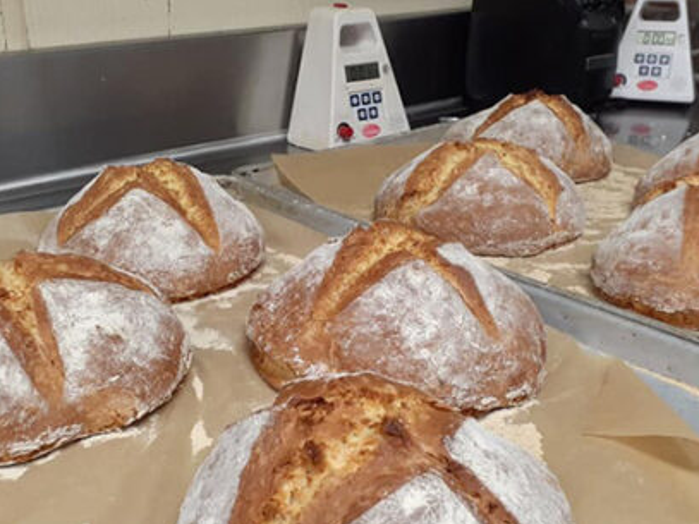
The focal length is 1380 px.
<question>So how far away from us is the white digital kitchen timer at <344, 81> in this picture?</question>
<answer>1.41m.</answer>
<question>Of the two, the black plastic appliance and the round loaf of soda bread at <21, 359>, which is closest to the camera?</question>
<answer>The round loaf of soda bread.</answer>
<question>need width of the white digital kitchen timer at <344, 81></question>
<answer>0.10m.</answer>
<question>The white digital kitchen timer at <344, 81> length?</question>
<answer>0.14m.</answer>
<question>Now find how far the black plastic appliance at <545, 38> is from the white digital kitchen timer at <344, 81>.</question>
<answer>0.29m.</answer>
